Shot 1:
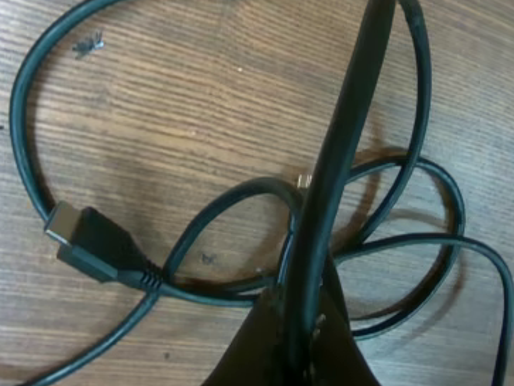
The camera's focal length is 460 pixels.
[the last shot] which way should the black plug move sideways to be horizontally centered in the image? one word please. right
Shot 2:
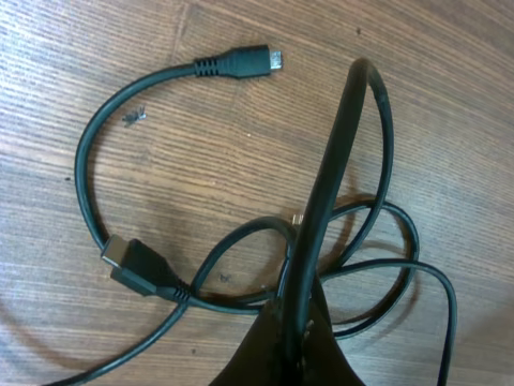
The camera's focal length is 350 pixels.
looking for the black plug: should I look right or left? left
